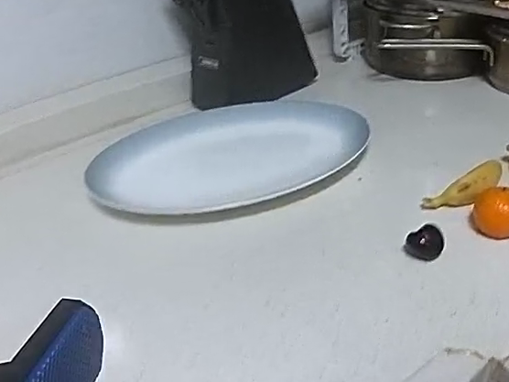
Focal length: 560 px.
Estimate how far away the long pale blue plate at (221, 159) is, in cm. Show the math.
Actual size ≈ 30.6 cm
Edges: (85, 181), (369, 136)
Apparent size = √((369 − 85)² + (181 − 136)²) = 288 px
Distance from the camera = focal length × actual size / apparent size = 560 × 30.6 / 288 = 59.5 cm
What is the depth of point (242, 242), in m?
0.472
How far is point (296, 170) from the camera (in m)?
0.580
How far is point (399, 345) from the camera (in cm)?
35.9
